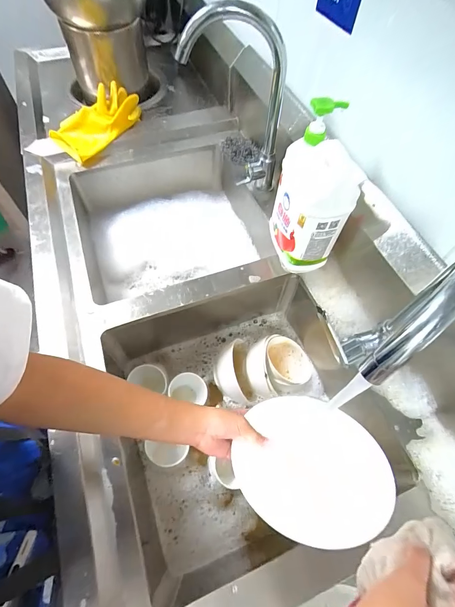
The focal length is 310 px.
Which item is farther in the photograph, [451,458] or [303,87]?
[303,87]

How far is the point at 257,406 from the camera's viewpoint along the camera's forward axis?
0.466 meters

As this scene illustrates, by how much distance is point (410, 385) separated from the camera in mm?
476

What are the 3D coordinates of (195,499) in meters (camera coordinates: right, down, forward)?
(-0.059, 0.362, 0.566)

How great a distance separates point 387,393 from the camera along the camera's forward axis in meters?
0.496

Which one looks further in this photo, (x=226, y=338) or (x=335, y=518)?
(x=226, y=338)

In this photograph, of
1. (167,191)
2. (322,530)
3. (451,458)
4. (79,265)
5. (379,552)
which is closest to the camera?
(379,552)

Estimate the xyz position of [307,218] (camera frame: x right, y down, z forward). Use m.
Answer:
(0.124, -0.131, 0.474)

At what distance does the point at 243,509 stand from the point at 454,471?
34.9cm

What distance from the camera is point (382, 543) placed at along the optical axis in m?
0.289

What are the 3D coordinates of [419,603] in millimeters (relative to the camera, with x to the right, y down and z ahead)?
(140, 219, 224)

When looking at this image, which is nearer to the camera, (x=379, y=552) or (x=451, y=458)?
(x=379, y=552)

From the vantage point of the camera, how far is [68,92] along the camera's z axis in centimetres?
91.8

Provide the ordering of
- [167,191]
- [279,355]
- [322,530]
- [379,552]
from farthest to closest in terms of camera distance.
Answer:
1. [167,191]
2. [279,355]
3. [322,530]
4. [379,552]

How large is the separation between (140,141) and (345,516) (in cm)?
86.4

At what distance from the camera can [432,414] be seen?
47.3 centimetres

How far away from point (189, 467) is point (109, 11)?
1028 millimetres

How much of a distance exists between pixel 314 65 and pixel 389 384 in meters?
0.623

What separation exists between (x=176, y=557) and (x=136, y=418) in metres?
0.328

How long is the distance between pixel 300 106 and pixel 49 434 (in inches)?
28.26

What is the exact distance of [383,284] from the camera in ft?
1.756

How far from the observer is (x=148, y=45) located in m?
1.027

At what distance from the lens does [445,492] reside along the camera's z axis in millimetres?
426
